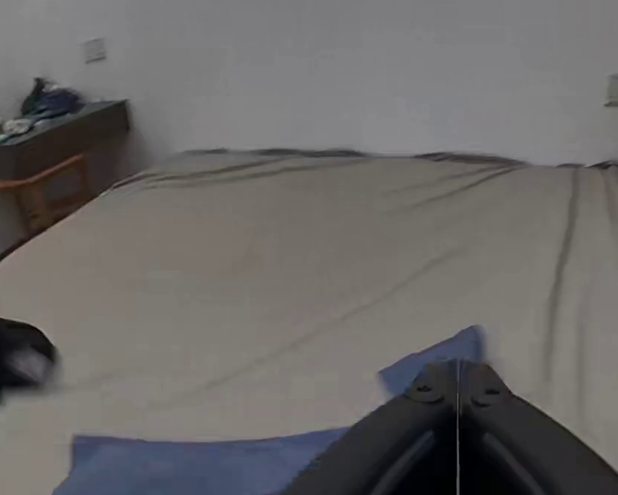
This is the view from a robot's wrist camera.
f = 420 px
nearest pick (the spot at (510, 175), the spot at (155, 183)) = the spot at (510, 175)
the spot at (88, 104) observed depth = 1.86 m
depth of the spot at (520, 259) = 0.74 m
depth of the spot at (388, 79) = 1.27 m
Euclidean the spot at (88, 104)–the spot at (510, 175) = 1.90 m
